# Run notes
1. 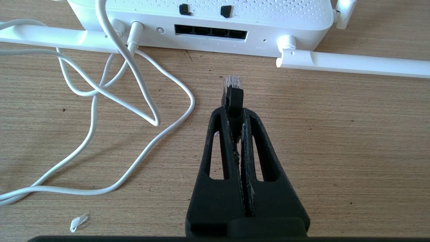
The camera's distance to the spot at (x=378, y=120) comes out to 6.7 in.
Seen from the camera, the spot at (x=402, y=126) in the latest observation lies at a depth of 6.6 in.
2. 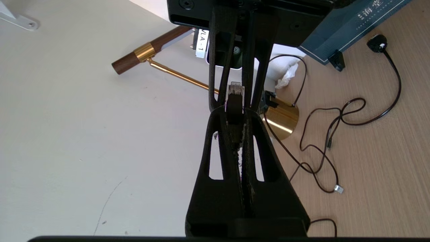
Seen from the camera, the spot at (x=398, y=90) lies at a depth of 14.8 in.
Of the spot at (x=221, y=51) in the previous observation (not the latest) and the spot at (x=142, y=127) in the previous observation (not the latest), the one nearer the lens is the spot at (x=142, y=127) in the previous observation (not the latest).
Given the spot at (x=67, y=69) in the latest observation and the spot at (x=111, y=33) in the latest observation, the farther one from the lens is the spot at (x=111, y=33) in the latest observation.
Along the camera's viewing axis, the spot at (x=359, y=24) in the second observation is 19.3 in out.
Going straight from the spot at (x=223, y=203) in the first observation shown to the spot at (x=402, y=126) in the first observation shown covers 6.8 in.
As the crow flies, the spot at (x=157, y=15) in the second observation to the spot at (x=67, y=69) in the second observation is 13.9 in.
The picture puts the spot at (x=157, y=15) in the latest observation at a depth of 29.2 in.
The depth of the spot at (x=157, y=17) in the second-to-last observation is 6.0 in.
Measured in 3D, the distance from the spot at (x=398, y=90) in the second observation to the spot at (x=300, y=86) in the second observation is 11.8 in.
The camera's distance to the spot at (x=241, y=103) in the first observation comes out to 4.6 in.
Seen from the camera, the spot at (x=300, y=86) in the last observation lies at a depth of 26.1 in.
